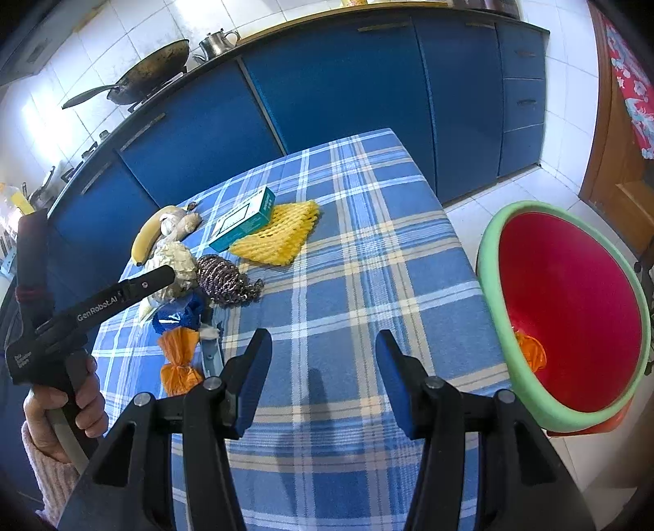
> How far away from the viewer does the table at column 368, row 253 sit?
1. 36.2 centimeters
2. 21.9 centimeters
2.
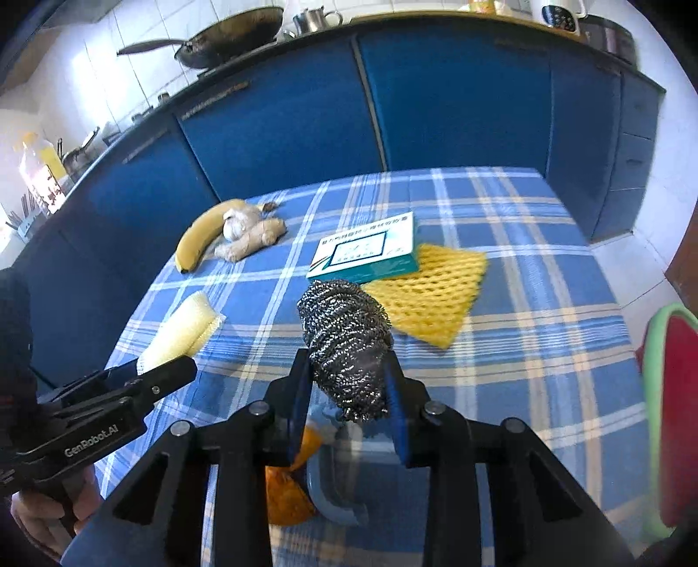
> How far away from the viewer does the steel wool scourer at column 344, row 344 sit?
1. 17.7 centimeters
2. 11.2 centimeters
2.
